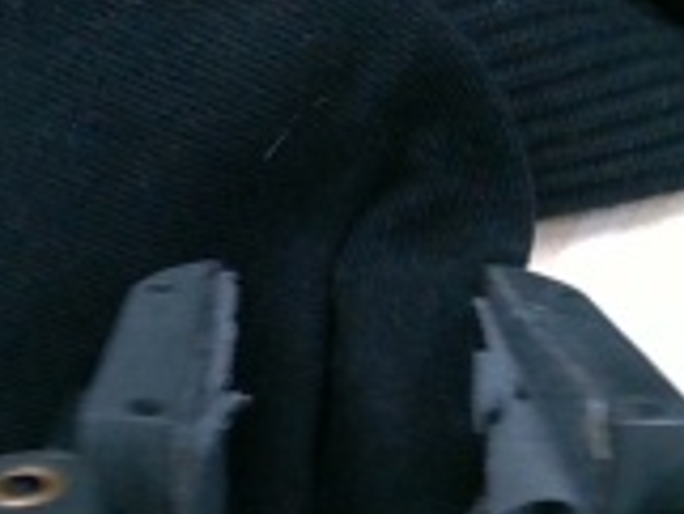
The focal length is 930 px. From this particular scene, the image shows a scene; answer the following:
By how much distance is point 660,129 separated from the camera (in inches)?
5.22

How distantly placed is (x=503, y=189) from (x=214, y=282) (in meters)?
0.04

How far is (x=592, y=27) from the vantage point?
131 mm

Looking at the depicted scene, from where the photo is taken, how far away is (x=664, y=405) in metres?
0.07

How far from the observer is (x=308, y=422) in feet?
0.31

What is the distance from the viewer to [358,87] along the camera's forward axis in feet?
0.32

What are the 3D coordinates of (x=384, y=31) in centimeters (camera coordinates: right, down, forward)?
(0.4, -2.3, 9.7)

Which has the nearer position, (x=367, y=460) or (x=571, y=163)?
(x=367, y=460)

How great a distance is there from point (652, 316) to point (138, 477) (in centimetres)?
8.3

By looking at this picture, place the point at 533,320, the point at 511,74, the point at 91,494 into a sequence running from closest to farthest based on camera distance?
1. the point at 91,494
2. the point at 533,320
3. the point at 511,74

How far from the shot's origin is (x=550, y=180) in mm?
129

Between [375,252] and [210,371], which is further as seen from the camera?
[375,252]

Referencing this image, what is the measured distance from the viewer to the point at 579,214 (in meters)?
0.13

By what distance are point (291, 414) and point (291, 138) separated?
29 mm

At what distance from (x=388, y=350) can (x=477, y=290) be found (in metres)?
0.01

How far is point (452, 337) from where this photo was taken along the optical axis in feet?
0.33

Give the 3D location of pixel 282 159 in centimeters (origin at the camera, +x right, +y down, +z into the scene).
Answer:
(-0.6, -1.0, 9.6)

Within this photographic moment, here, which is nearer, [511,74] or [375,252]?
[375,252]

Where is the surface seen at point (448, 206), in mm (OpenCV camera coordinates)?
(11, -6, 103)

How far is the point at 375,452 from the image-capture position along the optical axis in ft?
0.32

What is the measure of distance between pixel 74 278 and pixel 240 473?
26 mm

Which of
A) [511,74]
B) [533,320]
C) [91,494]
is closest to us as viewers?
[91,494]

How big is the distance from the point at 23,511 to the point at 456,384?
51 mm
